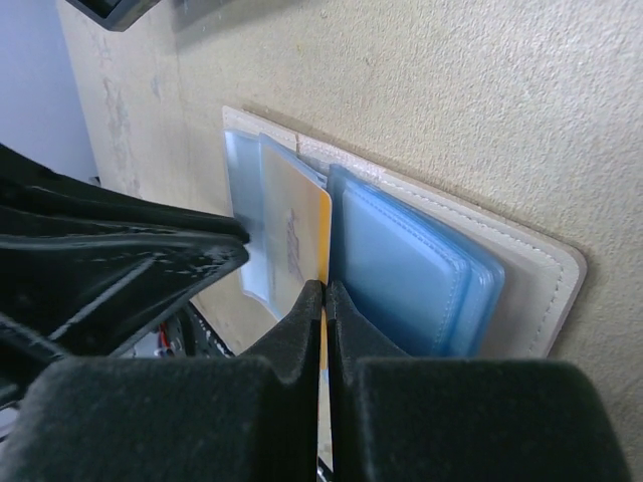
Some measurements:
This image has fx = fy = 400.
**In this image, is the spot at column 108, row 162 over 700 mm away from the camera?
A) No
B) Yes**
A

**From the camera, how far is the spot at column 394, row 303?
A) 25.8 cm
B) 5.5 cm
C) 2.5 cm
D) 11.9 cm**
D

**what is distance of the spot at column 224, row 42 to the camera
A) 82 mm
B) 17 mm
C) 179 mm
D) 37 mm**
C

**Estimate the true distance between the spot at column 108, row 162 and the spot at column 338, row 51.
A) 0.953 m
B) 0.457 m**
B

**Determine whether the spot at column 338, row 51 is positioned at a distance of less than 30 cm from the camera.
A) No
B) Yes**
B

